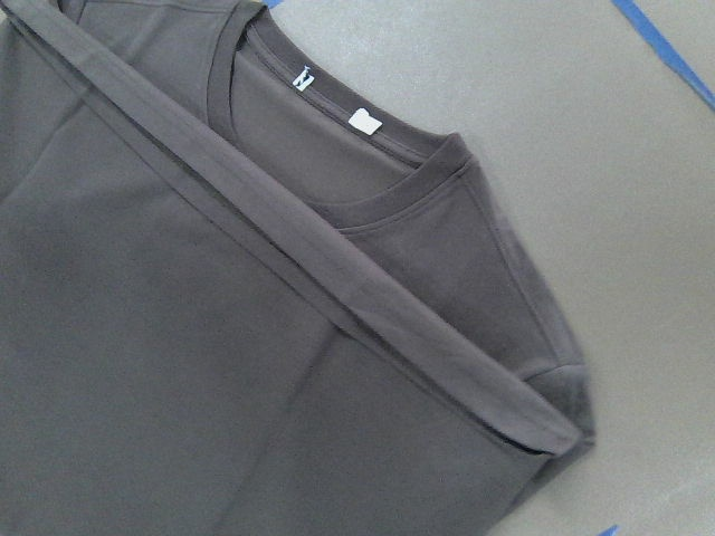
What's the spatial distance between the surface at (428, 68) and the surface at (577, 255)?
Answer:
15.1 centimeters.
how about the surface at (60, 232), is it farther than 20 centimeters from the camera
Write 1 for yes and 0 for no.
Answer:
1
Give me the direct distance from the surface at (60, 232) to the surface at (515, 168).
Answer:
31.2 centimeters.
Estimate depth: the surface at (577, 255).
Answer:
30.2 centimeters.
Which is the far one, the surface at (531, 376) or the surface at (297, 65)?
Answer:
The surface at (297, 65).
